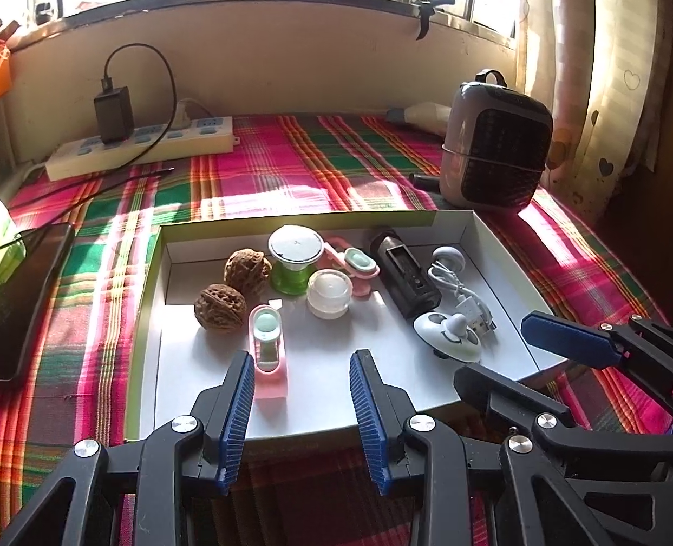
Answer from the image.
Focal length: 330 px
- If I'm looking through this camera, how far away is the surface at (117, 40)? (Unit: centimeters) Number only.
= 31.5
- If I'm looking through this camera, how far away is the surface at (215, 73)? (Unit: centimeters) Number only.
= 41.3
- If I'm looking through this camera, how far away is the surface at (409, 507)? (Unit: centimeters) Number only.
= 12.9
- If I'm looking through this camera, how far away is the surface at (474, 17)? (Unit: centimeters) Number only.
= 46.9
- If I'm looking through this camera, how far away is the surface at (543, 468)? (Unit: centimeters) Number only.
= 5.8
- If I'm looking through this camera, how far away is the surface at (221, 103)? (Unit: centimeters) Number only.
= 44.8
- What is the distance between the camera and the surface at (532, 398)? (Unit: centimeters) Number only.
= 9.9
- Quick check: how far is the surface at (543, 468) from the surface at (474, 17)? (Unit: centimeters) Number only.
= 71.9
